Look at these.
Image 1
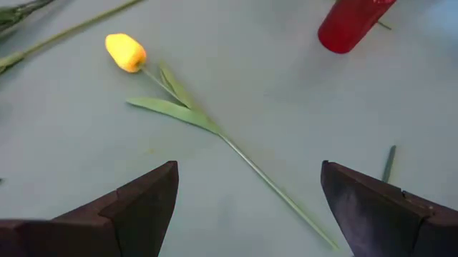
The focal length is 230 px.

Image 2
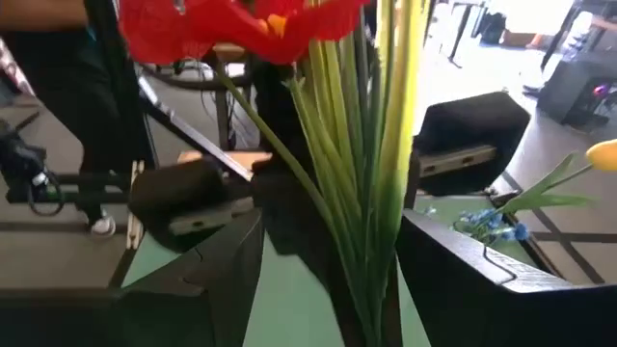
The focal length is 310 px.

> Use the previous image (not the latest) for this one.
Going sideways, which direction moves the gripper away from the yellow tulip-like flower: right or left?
right
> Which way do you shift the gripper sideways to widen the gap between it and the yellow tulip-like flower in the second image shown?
left
